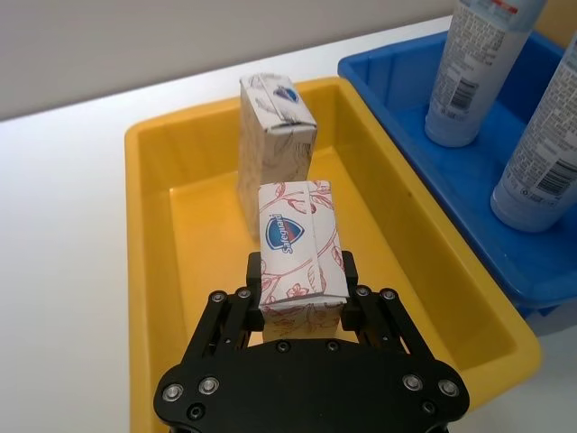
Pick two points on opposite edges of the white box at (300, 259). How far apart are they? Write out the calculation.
Actual span ≈ 3.4 cm
Endpoints: (261, 261), (341, 258)
Apparent span = √((341 − 261)² + (261 − 258)²) = 80 px
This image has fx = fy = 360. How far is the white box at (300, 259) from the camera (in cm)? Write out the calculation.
Distance from the camera = focal length × actual span ÷ apparent span = 360 × 3.4 ÷ 80 = 15.3 cm
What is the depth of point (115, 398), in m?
0.219
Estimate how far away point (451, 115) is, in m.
0.298
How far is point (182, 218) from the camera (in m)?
0.292
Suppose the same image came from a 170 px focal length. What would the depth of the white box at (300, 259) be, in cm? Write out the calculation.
Distance from the camera = focal length × actual span ÷ apparent span = 170 × 3.4 ÷ 80 = 7.2 cm
